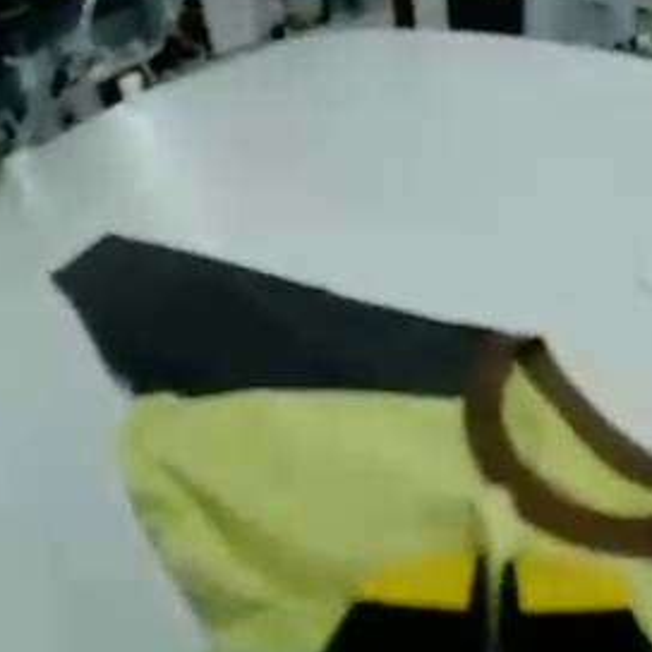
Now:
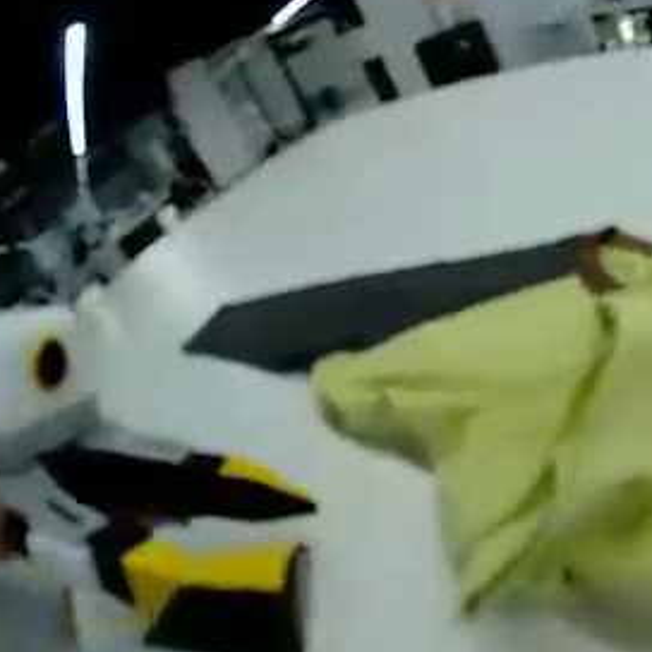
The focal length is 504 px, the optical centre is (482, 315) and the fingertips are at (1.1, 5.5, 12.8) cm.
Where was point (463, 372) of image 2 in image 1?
[268, 525]
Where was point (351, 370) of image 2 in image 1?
[164, 432]
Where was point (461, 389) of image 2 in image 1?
[253, 560]
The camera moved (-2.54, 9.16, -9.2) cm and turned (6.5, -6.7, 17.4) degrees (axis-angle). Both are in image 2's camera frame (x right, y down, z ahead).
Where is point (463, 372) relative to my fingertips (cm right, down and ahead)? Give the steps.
In image 1: (268, 525)
Lens distortion: too large to triangulate
Depth ≈ 26.6 cm
Right of the camera = (x - centre x) * depth / focal length = (463 - 482) * 26.6 / 504 = -1.0 cm
Down from the camera = (y - centre y) * depth / focal length = (372 - 315) * 26.6 / 504 = 3.0 cm
Offset = (right, down, depth) - fingertips = (-1.0, 3.0, 26.6) - (1.1, 5.5, 12.8) = (-2.1, -2.5, 13.8) cm
Between the fingers? no
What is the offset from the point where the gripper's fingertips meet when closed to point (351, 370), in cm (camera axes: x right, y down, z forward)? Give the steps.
In image 1: (164, 432)
Lens distortion: too large to triangulate
Depth ≈ 32.4 cm
Right of the camera ≈ -8.7 cm
Down from the camera ≈ 3.6 cm
Offset = (right, down, depth) - fingertips = (-8.7, 3.6, 32.4) - (1.1, 5.5, 12.8) = (-9.8, -1.9, 19.6) cm
Between the fingers? no
